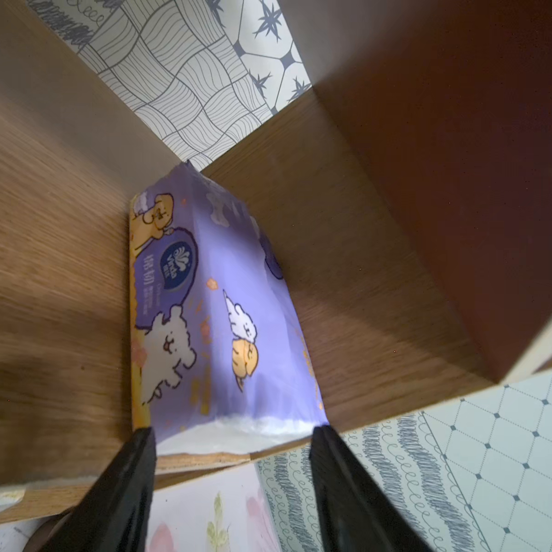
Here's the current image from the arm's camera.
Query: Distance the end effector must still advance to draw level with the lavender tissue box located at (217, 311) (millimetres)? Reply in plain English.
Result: The remaining forward travel before the fingers are even with the lavender tissue box located at (217, 311) is 43 mm.
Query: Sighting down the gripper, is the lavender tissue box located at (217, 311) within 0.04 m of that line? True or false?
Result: true
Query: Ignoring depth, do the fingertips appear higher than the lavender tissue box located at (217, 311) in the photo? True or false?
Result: False.
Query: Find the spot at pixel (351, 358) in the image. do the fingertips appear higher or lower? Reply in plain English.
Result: The fingertips are lower in the image.
